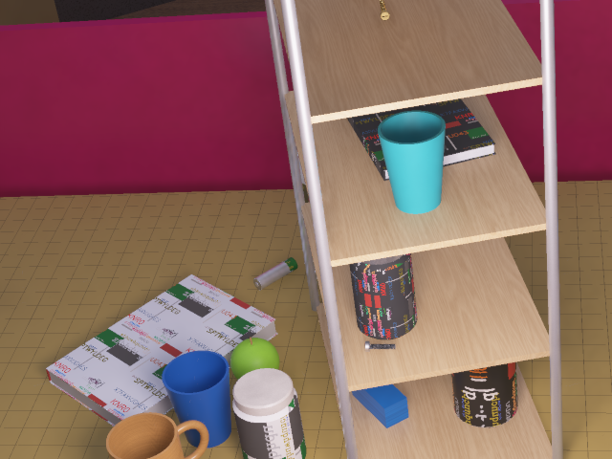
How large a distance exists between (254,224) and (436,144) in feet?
2.290

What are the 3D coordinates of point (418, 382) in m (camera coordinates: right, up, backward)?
(0.136, -0.184, -1.586)

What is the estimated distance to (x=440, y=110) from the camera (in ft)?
4.770

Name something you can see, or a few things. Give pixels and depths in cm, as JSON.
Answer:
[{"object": "mug", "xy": [153, 438], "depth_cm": 150.1}, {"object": "book", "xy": [149, 343], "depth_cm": 168.5}]

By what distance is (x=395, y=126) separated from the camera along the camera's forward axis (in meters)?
1.311

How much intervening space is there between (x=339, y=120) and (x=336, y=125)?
1.1 centimetres

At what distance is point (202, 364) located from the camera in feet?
5.097

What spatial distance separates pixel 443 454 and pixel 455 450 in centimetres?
1.5

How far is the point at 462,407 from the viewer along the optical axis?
4.921 feet

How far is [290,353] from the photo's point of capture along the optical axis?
1.673 meters

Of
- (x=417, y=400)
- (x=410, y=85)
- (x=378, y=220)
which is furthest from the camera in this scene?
(x=417, y=400)

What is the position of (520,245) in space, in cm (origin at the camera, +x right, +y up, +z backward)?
(29.5, -2.2, -180.5)

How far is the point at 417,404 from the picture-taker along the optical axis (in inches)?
61.09

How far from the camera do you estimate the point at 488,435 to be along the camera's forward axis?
1.494 metres

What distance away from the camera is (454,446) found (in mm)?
1487

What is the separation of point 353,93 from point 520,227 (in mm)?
216

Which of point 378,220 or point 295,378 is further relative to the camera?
point 295,378

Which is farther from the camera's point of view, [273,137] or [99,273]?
[273,137]
